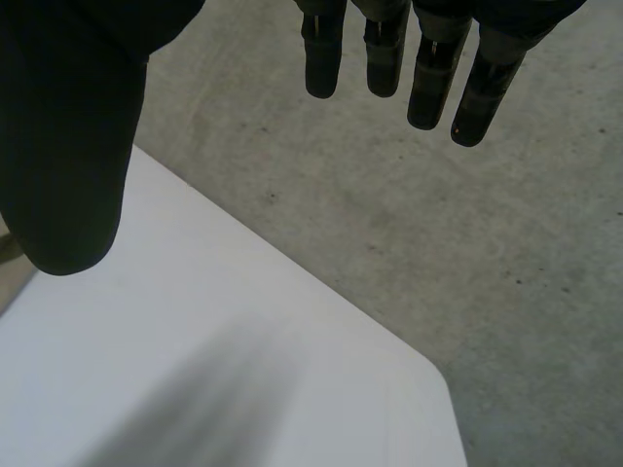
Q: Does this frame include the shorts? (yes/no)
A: No.
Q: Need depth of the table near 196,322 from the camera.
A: 40.5 cm.
